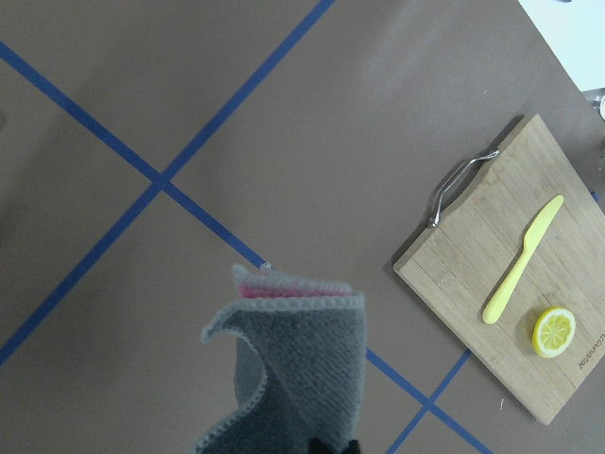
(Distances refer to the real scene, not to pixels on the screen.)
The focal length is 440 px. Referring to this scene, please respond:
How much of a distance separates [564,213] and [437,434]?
0.309 metres

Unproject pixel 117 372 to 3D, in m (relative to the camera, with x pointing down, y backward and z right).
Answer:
(0.132, -0.406, -0.171)

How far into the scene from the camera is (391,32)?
1.430 ft

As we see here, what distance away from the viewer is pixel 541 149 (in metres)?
0.500

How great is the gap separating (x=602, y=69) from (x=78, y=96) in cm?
57.7

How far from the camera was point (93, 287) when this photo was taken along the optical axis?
387 millimetres

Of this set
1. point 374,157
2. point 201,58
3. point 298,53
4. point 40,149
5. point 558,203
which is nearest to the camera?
point 40,149

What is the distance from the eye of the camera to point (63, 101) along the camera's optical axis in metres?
0.356

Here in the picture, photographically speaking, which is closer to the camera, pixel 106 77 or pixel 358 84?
pixel 106 77

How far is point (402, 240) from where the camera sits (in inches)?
18.81

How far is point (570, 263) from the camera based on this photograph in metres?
0.542

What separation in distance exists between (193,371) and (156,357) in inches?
1.50

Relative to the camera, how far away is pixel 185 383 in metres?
0.428

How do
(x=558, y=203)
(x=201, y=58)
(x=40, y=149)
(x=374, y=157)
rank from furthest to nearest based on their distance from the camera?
(x=558, y=203) → (x=374, y=157) → (x=201, y=58) → (x=40, y=149)

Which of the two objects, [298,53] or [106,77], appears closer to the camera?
[106,77]

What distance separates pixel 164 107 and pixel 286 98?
0.111 meters

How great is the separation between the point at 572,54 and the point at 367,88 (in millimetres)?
268

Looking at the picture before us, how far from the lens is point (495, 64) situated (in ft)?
1.576

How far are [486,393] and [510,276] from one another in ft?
0.520

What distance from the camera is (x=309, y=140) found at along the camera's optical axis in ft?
1.401

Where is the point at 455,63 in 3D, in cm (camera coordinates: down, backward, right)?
(-17.5, -46.4, 16.1)

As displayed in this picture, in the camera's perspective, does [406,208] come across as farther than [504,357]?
No

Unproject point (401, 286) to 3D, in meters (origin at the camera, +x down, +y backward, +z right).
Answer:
(0.063, -0.487, 0.109)
